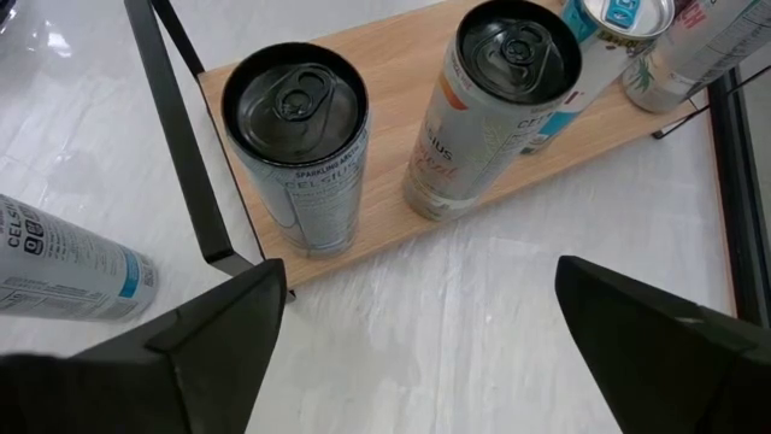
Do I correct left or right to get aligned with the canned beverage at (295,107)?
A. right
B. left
B

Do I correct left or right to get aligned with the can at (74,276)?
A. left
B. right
A

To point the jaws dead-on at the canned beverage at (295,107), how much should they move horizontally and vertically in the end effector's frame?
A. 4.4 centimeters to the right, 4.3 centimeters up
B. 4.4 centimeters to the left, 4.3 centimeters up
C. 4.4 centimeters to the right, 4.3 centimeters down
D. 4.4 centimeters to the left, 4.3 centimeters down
B

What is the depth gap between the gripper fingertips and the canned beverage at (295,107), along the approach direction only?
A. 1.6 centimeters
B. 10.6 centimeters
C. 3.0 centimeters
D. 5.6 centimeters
D

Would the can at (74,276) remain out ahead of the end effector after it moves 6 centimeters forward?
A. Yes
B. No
A

